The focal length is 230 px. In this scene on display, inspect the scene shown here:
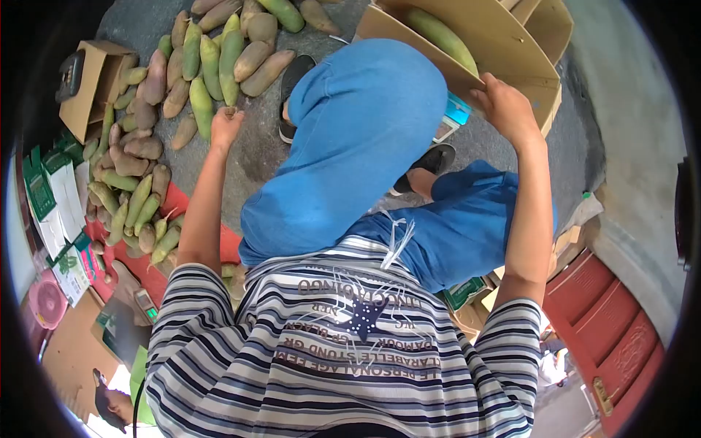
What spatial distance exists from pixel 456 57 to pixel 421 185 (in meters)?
0.326

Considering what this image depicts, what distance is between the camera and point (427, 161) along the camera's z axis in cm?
59.8

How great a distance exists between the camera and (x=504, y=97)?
210mm

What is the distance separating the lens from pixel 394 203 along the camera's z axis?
525mm

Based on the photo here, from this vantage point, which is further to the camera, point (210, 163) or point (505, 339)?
point (210, 163)

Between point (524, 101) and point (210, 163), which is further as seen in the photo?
point (210, 163)

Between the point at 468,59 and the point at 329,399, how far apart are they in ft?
1.824

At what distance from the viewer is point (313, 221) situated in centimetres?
25.1

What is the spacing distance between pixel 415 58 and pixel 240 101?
0.554m

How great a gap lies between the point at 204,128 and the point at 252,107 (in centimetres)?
14.8

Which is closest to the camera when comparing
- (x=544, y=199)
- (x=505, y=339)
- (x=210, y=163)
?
(x=505, y=339)

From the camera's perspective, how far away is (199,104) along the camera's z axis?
0.450 meters

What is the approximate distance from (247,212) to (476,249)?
38.1 centimetres

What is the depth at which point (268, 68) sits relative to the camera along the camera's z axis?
17.55 inches

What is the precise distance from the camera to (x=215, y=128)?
1.191ft

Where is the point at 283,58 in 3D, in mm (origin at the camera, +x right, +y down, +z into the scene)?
(-165, -391, 446)

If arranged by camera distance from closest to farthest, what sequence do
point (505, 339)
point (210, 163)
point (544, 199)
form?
point (505, 339)
point (544, 199)
point (210, 163)

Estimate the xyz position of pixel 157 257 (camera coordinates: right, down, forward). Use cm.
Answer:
(-70.2, 15.8, 58.8)

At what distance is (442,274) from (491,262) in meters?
0.097

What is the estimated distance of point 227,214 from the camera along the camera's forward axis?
0.691 meters

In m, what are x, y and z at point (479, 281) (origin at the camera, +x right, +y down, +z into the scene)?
(0.423, 0.220, 0.620)

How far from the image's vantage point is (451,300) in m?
0.661
